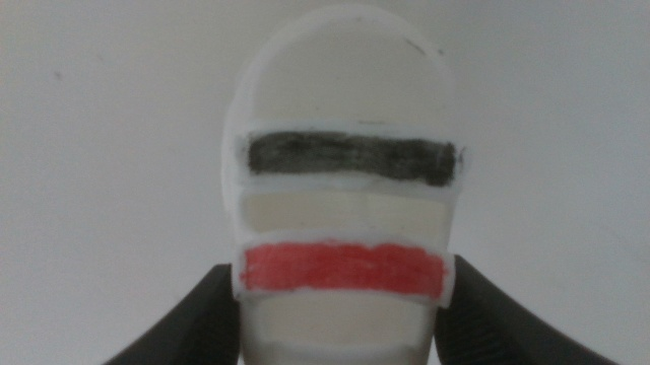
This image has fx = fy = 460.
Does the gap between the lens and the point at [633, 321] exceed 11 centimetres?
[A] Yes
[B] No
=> [A]
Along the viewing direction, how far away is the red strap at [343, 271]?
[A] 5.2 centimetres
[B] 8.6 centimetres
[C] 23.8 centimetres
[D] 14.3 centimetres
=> [B]
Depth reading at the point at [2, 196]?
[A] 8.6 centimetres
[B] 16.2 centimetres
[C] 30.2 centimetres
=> [B]
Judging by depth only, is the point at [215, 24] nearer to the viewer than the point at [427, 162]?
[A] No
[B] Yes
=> [A]
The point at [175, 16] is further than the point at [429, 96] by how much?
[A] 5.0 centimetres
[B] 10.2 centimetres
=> [A]
